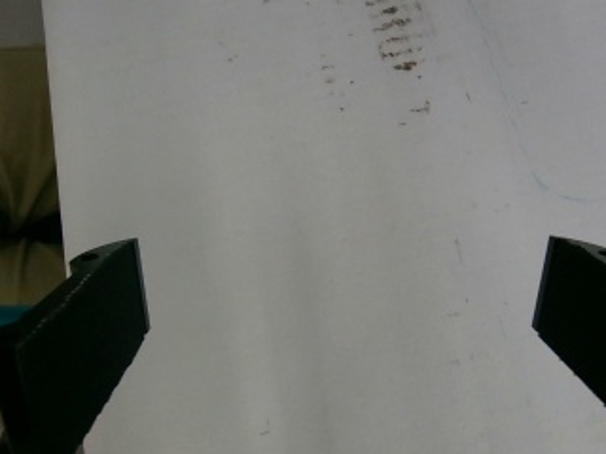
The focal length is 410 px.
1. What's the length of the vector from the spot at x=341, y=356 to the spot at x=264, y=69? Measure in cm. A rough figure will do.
19 centimetres
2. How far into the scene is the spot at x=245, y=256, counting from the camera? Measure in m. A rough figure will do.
0.25 metres
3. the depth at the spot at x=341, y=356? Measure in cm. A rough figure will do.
24 centimetres
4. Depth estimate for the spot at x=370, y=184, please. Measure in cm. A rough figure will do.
26 centimetres
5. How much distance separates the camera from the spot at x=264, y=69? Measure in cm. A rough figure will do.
28 centimetres
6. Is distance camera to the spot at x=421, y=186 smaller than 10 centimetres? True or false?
false
